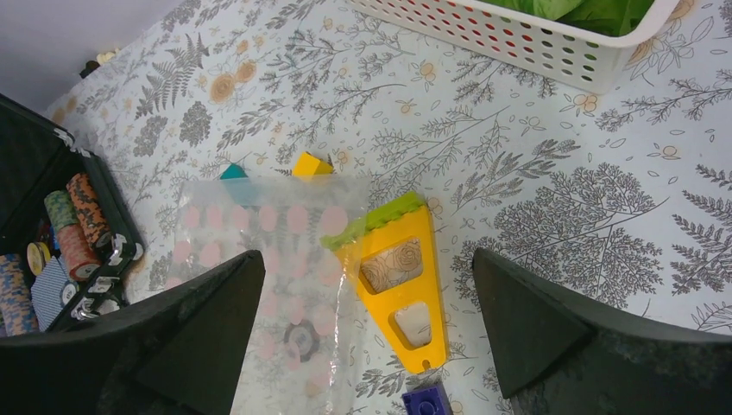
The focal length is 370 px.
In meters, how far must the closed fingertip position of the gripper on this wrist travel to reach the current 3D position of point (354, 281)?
0.192

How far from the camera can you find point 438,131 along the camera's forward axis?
339 millimetres

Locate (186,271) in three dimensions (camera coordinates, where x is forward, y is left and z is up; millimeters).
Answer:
(442, 217, -71)

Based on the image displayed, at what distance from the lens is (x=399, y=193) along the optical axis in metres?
0.346

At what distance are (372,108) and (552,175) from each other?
179 mm

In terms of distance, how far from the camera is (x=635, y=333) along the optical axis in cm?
6.5

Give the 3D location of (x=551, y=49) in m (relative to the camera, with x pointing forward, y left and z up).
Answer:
(0.257, -0.126, 0.113)

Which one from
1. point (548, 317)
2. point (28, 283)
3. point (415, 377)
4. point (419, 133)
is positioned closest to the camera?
point (548, 317)

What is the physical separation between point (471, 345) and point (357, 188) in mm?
172

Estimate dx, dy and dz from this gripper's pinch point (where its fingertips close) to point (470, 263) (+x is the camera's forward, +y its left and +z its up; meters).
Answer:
(0.159, -0.084, -0.024)

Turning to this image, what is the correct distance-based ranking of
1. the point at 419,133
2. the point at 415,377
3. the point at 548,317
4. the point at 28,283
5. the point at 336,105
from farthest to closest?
1. the point at 28,283
2. the point at 336,105
3. the point at 419,133
4. the point at 415,377
5. the point at 548,317

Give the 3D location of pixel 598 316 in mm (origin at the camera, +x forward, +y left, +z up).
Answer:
(79, -49, -22)

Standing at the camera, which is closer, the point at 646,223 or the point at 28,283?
the point at 646,223

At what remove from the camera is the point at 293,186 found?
0.394m

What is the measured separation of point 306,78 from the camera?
16.40 inches

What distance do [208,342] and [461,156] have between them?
271 mm

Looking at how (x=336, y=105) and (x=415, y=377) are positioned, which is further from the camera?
(x=336, y=105)

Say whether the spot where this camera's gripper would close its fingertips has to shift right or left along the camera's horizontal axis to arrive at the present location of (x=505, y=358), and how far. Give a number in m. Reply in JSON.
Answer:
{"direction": "right", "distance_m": 0.043}

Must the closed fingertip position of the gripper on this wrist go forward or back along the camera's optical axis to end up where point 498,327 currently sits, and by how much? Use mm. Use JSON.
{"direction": "back", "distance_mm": 29}

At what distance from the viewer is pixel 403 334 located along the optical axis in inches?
12.45

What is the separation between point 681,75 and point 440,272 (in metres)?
0.229

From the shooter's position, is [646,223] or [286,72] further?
[286,72]

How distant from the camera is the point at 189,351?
0.294ft

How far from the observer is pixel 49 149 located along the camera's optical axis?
53.2 cm

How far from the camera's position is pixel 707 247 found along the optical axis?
0.245m

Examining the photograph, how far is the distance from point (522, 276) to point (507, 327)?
0.055ft

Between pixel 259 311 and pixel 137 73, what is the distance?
0.430 meters
